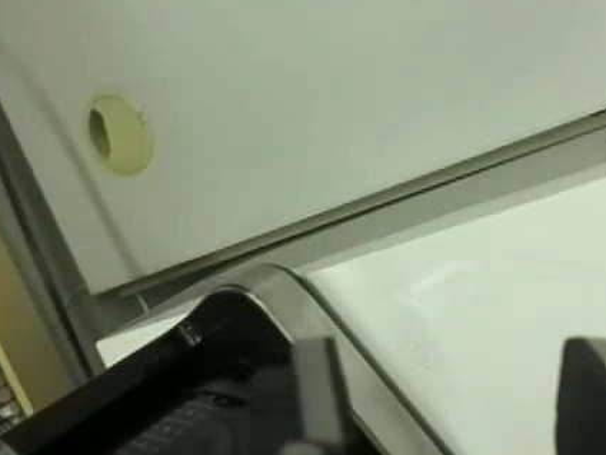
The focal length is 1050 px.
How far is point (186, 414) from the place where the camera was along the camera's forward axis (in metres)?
0.53

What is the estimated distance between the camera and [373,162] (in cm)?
68.8

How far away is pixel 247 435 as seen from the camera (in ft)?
1.66

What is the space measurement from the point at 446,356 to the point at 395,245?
0.06m

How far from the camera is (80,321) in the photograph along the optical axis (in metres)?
0.81

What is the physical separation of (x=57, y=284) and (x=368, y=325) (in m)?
0.35

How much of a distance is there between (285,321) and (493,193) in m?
0.13

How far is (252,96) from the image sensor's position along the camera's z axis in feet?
2.44

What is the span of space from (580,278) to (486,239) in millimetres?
48

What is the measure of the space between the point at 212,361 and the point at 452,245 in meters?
0.14

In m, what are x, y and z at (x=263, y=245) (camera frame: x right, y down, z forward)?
(-0.029, 0.013, 0.762)

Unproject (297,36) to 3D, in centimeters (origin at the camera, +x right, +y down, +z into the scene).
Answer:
(-0.4, -12.7, 71.4)

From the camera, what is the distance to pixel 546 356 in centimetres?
50.3

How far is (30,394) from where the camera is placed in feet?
2.47

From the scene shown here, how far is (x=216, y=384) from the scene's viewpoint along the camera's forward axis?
0.56 meters

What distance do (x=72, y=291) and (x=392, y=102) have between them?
12.13 inches

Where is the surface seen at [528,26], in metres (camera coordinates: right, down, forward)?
(0.131, -0.117, 0.629)

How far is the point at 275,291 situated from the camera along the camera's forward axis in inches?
21.52
